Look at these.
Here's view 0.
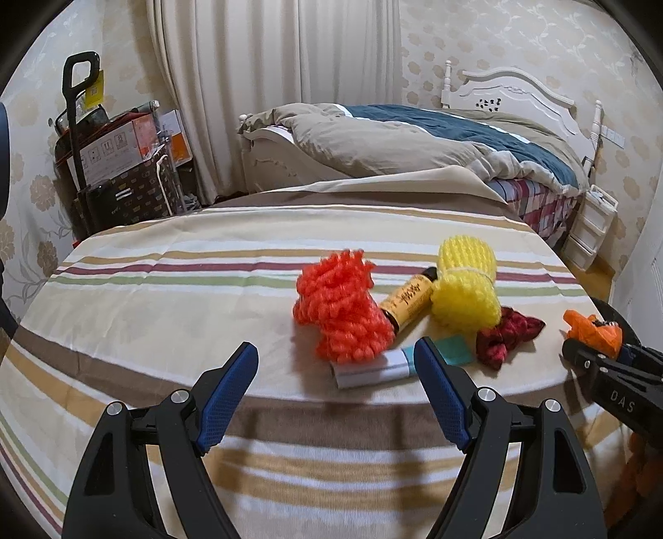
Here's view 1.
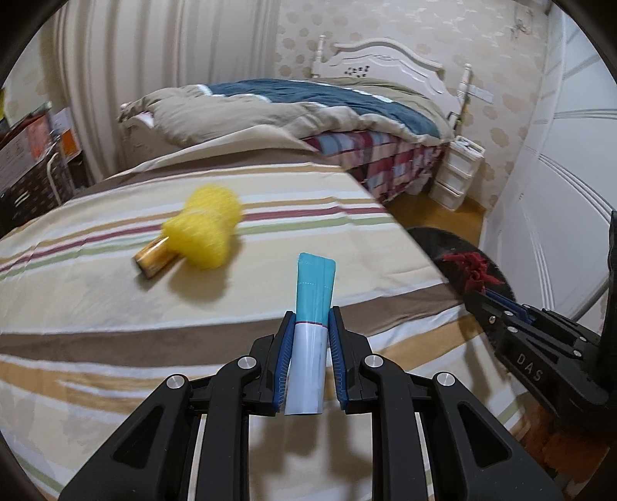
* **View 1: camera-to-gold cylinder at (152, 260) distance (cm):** 16
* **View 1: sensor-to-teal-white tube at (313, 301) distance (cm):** 12
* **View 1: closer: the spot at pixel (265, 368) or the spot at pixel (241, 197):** spot at pixel (265, 368)
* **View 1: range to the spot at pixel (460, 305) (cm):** 18
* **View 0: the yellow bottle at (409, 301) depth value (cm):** 16
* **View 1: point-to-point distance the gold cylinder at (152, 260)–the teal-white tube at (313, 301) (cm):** 13
